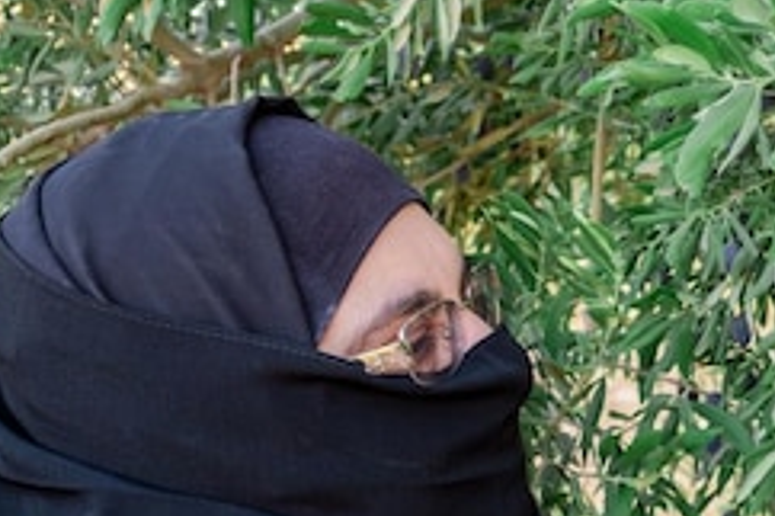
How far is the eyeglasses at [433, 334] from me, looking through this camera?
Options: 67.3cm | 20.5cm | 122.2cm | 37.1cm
122.2cm
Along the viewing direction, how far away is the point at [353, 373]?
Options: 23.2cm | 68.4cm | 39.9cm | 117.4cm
117.4cm
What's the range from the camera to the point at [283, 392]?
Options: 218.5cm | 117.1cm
117.1cm
